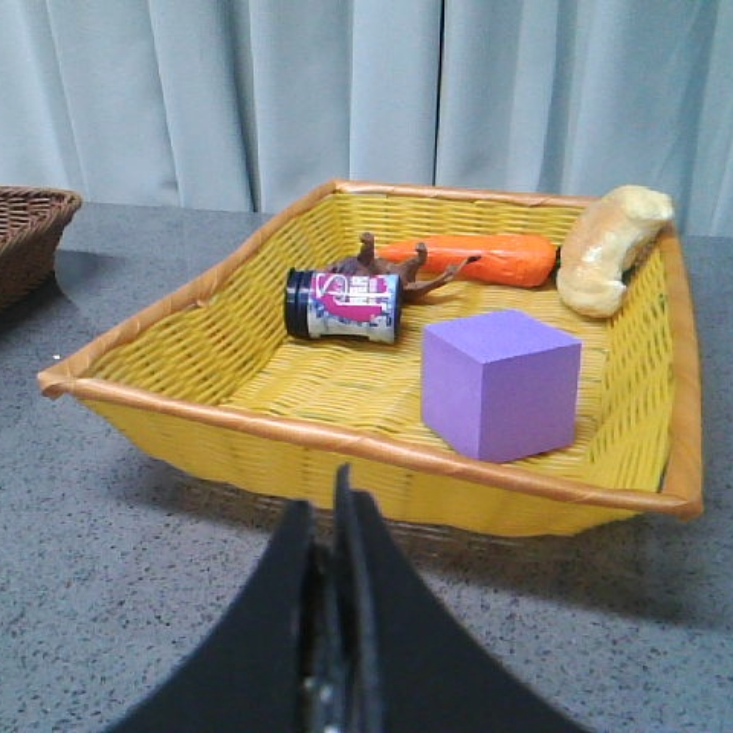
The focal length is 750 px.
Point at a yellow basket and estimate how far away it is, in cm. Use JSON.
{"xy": [187, 359], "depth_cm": 44.7}
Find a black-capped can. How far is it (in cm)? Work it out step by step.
Pixel: (329, 304)
Edge pixels: (286, 303), (401, 309)
Span in the image = sqrt((401 - 286)^2 + (309 - 303)^2) = 115 px
Actual span ≈ 7.8 cm
Distance from the camera = focal length * actual span / span in the image = 750 * 7.8 / 115 = 50.9 cm
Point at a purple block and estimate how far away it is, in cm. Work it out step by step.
Pixel: (498, 370)
Edge pixels: (422, 386), (576, 386)
Span in the image = 576 - 422 = 154 px
Actual span ≈ 8.1 cm
Distance from the camera = focal length * actual span / span in the image = 750 * 8.1 / 154 = 39.4 cm
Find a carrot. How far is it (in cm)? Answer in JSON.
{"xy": [519, 260], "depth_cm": 58.9}
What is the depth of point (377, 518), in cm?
10.4
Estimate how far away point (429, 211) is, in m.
0.633
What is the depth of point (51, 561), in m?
0.362
